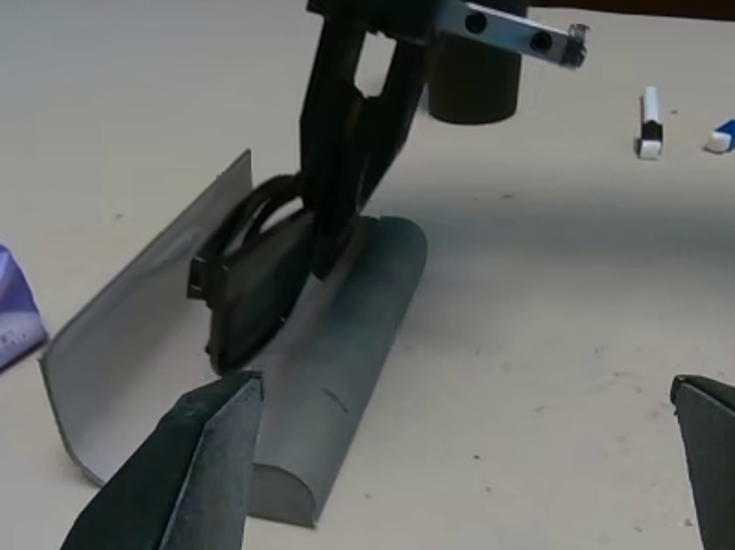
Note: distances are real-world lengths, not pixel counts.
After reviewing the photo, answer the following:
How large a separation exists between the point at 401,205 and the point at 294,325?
0.140m

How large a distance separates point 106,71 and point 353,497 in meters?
0.522

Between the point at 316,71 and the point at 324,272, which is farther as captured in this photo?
the point at 324,272

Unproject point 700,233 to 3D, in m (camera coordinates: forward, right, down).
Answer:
(0.336, 0.157, -0.020)

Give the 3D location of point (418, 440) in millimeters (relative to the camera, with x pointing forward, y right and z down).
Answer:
(236, 17, 54)

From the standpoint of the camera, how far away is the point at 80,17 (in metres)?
0.805

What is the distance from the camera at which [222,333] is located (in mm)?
209

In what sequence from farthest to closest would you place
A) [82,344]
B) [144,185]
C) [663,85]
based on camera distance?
[663,85]
[144,185]
[82,344]

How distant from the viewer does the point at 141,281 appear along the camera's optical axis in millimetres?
250

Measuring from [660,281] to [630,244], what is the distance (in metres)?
0.033

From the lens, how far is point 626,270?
31.4 centimetres

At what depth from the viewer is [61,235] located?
1.250 ft

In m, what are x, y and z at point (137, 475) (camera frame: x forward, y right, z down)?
(0.088, -0.028, 0.024)

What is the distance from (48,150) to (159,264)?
0.894ft

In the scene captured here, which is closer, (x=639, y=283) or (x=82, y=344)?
(x=82, y=344)

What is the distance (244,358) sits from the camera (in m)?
0.227

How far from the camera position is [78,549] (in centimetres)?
7.7

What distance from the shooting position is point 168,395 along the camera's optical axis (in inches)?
10.33

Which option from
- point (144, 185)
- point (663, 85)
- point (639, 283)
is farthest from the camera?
point (663, 85)

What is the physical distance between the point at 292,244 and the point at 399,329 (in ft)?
0.251

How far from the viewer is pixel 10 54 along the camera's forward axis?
69.6 centimetres

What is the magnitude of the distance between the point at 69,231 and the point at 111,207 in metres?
0.029
